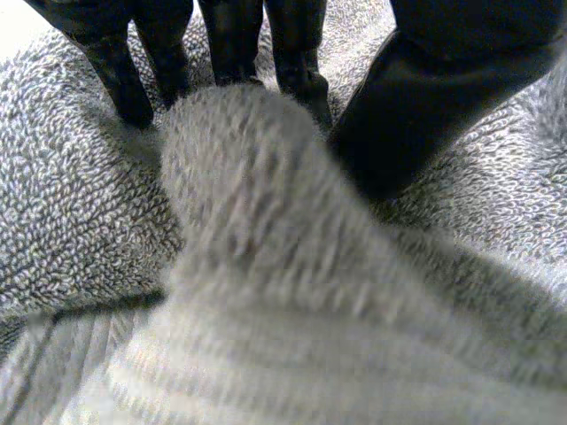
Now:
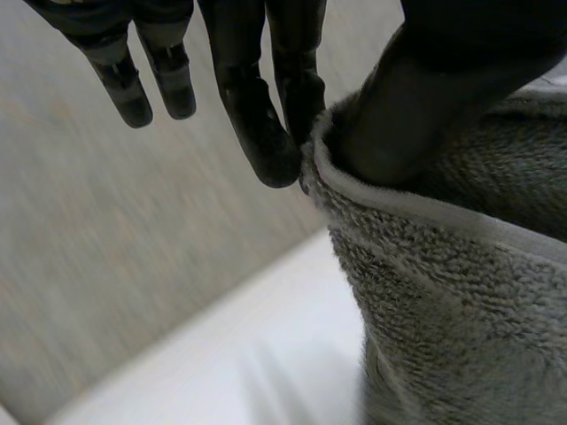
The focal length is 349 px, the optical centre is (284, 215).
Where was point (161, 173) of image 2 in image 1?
out of view
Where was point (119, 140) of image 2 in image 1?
out of view
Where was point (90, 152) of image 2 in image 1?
out of view
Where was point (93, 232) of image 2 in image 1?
out of view
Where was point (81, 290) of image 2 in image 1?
out of view
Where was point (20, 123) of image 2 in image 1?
out of view
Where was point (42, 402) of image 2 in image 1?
out of view
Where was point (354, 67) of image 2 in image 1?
out of view
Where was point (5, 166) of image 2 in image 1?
out of view
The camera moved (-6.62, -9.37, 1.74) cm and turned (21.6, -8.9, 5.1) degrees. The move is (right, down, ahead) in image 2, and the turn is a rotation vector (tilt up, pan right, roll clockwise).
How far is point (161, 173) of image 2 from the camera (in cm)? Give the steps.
Same point in image 1: out of view, so can't triangulate
Estimated depth ≈ 58.8 cm
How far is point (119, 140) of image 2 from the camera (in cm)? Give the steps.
Same point in image 1: out of view, so can't triangulate
Estimated depth ≈ 56.5 cm
